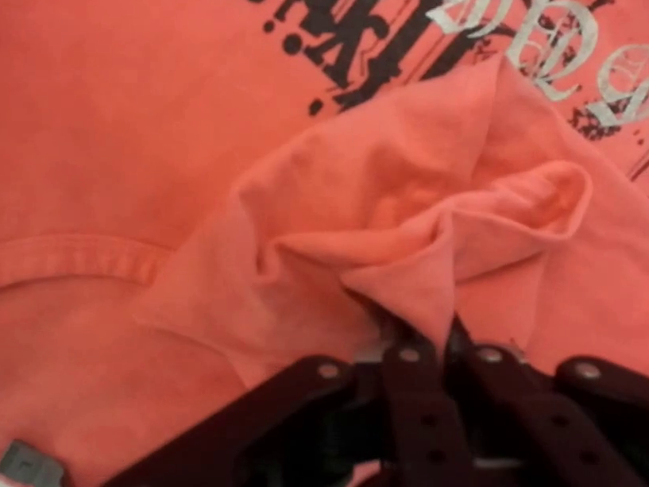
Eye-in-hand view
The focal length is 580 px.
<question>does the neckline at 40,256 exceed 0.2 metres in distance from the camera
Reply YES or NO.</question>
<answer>NO</answer>
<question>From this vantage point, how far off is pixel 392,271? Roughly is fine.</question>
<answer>Depth: 0.15 metres.</answer>
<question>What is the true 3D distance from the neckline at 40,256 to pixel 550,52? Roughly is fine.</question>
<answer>Around 0.16 metres, point to point.</answer>
